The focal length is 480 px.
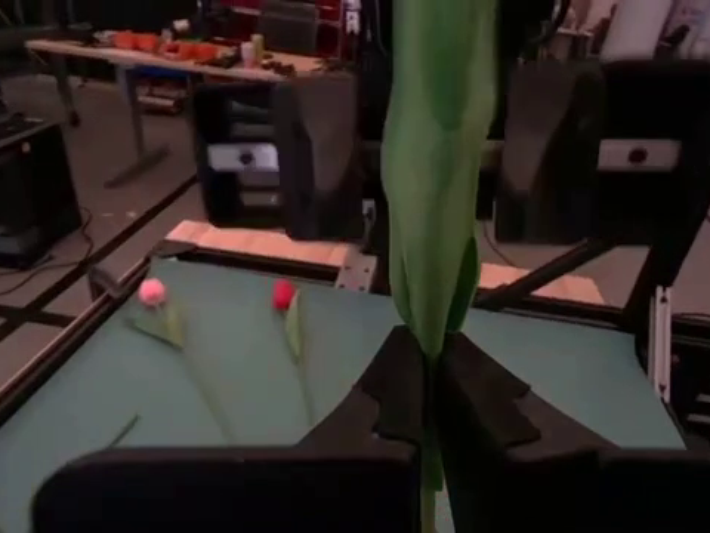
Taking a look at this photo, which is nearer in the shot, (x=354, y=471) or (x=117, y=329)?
(x=354, y=471)

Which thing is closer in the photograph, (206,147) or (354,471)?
(354,471)

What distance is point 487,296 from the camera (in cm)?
70.4

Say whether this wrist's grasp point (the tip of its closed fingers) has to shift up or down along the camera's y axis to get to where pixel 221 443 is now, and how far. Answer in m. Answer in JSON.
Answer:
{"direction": "down", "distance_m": 0.161}

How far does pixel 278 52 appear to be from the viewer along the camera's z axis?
316.0 cm

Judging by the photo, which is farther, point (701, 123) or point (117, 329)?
point (117, 329)

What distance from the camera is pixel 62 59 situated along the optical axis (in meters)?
3.74

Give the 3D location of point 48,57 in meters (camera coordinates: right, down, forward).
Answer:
(-2.233, -1.527, 3.644)

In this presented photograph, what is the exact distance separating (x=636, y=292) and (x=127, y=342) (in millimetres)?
692

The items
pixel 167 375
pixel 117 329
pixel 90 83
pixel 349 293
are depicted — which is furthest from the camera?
pixel 90 83

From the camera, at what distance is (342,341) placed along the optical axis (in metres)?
0.64

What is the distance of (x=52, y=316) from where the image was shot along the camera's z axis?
1.95 metres

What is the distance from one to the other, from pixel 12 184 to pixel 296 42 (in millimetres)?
1938

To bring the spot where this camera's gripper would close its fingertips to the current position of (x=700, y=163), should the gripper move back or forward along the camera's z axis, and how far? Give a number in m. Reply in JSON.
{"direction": "forward", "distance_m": 0.037}

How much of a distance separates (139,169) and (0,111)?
0.94m

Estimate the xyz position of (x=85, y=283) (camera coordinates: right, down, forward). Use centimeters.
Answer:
(-116.5, 7.4, 214.8)

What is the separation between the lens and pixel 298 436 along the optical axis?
509 millimetres

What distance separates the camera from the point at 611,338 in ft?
2.20

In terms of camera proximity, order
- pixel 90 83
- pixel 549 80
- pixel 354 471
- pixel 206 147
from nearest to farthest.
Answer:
pixel 354 471 → pixel 549 80 → pixel 206 147 → pixel 90 83

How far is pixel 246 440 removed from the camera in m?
0.50

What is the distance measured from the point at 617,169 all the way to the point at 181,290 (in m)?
0.65

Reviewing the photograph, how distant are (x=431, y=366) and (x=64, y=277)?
2454mm

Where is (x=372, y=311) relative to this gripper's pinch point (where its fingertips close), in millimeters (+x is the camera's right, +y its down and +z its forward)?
(7, 45, 578)

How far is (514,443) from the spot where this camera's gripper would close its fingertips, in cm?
5.0

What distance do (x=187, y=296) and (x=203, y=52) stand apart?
239.5 cm

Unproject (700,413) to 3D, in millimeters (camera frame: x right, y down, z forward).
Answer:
(545, 232, 710)

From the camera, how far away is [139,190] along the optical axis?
2.99m
